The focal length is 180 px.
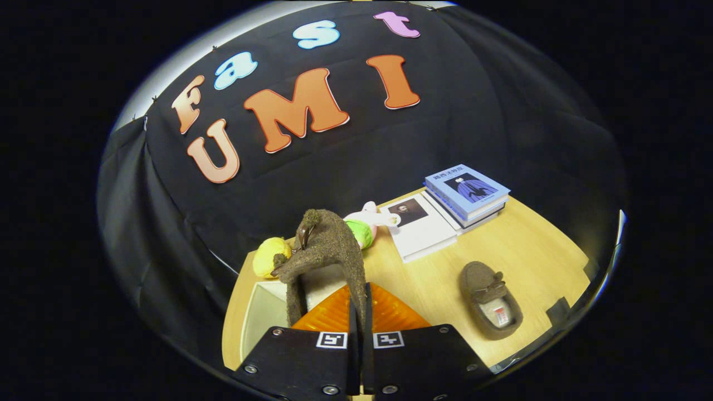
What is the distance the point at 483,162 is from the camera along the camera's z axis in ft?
2.45

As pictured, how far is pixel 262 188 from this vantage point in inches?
28.47

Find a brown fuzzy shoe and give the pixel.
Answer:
[328,245]

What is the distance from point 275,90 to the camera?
50.4 centimetres

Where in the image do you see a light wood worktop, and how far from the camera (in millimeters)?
(423, 278), 387 millimeters

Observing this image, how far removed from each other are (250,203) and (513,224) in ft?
3.41

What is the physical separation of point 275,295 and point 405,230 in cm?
40.3

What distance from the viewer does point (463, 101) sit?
0.58m

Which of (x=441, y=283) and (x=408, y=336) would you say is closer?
(x=408, y=336)

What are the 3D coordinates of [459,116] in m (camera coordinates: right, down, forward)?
(0.436, -0.463, 0.626)

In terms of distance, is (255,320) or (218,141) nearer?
(255,320)

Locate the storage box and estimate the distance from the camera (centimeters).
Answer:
(262, 312), 29.7 centimeters

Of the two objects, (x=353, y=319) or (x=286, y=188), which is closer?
(x=353, y=319)

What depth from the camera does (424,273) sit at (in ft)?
1.32

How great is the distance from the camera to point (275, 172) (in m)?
0.69

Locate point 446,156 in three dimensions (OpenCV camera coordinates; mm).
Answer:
(381, -262, 726)

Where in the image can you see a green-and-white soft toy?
(370,220)

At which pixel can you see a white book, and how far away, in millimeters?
(420, 228), 494 millimeters

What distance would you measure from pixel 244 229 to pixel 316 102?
0.79 m

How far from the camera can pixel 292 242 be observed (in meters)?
0.71

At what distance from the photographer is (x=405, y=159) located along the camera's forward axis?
2.358ft

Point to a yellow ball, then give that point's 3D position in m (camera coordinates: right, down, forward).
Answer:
(267, 256), at (-0.314, 0.187, 0.537)
